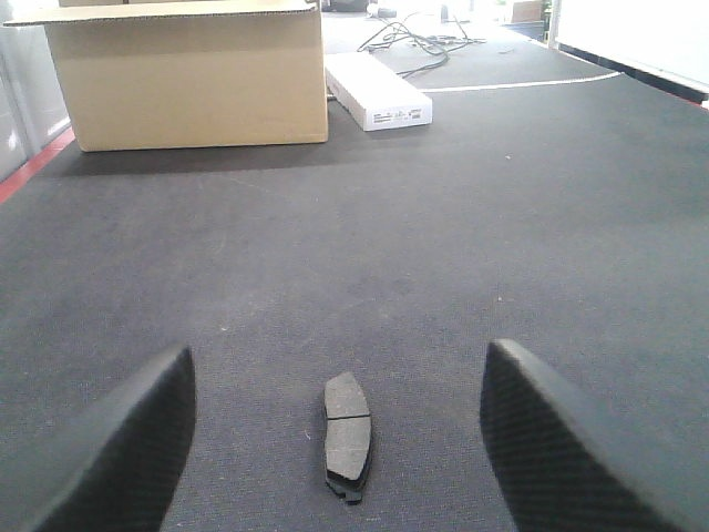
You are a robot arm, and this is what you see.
1. Need depth of the point at column 692, row 19 from the camera. (Unit: inches)
46.7 inches
2. Does the point at column 268, row 297 or the point at column 309, row 476 sit farther from the camera?
the point at column 268, row 297
3. Am I right that the point at column 397, row 84 is closer to the camera than the point at column 62, row 218, or not? Return a boolean.
false
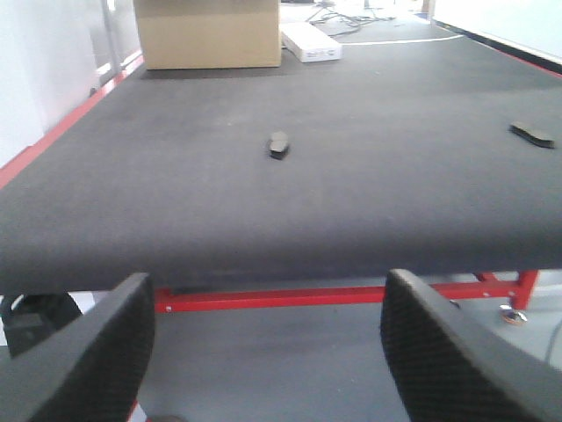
4. Need depth of the point at column 395, row 62 from the camera. (Unit: inches)
56.6 inches
5. Does the point at column 415, row 27 or the point at column 331, row 323 sit farther from the camera?
the point at column 415, row 27
6. Am I right that the point at column 222, row 120 is closer to the camera than the point at column 125, row 404, or not? Return a boolean.
false
